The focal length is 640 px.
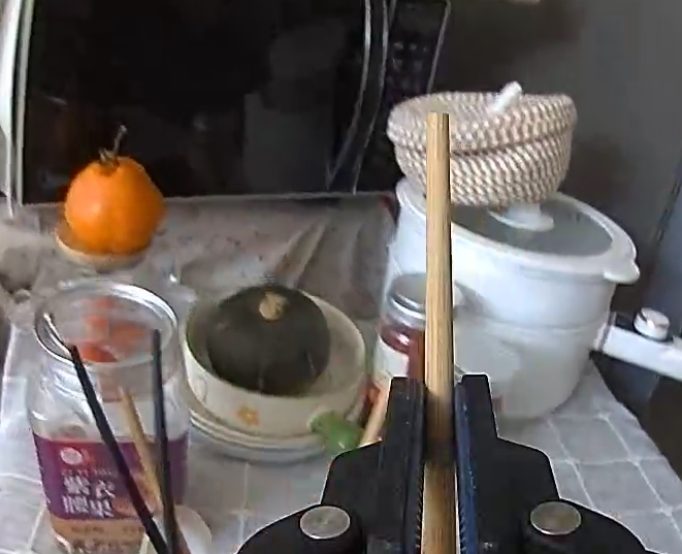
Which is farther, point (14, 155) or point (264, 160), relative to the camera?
point (264, 160)

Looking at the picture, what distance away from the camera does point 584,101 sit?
0.738 m

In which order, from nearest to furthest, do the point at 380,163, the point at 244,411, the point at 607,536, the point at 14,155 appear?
the point at 607,536 < the point at 244,411 < the point at 14,155 < the point at 380,163

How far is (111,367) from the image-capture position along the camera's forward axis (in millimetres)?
321

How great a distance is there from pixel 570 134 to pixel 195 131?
14.21 inches

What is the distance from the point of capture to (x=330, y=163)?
70.7 centimetres

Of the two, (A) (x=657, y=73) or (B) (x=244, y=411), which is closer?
(B) (x=244, y=411)

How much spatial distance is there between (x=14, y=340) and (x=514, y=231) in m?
0.489

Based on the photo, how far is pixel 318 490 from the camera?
1.563 feet

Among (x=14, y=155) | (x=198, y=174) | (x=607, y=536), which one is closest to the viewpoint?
(x=607, y=536)

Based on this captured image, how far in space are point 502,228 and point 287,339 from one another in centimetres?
22.0

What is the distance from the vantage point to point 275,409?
1.524ft

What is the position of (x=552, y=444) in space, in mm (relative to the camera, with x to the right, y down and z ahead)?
(196, 162, 564)

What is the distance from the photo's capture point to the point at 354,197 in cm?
79.2

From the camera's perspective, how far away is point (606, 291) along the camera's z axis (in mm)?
537

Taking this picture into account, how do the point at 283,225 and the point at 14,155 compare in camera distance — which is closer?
the point at 14,155

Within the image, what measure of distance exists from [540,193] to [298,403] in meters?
0.280

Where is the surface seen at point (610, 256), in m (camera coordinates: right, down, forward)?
(0.242, -0.017, 0.537)

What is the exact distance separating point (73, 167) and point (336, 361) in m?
0.302

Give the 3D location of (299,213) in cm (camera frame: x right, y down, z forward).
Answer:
(-5.0, -7.6, 76.0)

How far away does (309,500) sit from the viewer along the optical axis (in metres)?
0.465

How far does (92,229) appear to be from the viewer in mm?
464

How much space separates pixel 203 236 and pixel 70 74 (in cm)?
25.0
